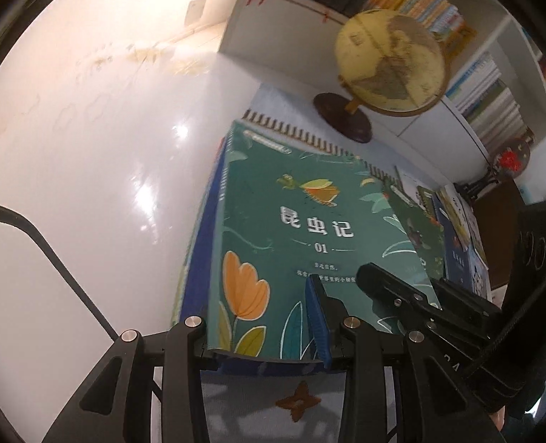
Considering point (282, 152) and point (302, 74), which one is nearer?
point (282, 152)

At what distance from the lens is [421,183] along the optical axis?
405 mm

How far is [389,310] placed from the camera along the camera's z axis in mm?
120

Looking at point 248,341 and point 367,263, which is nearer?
point 248,341

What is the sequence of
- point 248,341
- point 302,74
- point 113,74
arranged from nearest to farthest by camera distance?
point 248,341
point 113,74
point 302,74

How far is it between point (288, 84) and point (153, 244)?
0.384m

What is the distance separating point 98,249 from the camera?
0.140 meters

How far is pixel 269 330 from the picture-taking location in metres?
0.095

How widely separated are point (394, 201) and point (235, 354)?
1.086 ft

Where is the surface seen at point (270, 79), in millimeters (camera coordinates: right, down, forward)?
(-4, -275, 361)

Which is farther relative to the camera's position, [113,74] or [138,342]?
[113,74]

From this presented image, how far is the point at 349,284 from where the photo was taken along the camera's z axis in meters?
0.137

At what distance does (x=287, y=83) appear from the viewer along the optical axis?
37.9 centimetres

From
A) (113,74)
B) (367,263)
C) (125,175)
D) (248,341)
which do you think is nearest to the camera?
(248,341)

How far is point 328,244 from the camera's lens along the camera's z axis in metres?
0.156

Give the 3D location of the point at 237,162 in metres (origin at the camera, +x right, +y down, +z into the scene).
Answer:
(-0.028, -0.046, 0.165)

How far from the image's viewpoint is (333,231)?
0.545 ft

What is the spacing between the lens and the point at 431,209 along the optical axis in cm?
36.4

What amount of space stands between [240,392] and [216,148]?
0.241m

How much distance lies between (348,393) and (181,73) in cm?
42.0

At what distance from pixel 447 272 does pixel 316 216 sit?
0.314 m

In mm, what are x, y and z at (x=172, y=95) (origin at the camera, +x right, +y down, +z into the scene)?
(-142, -180, 251)

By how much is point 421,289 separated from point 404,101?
0.907ft
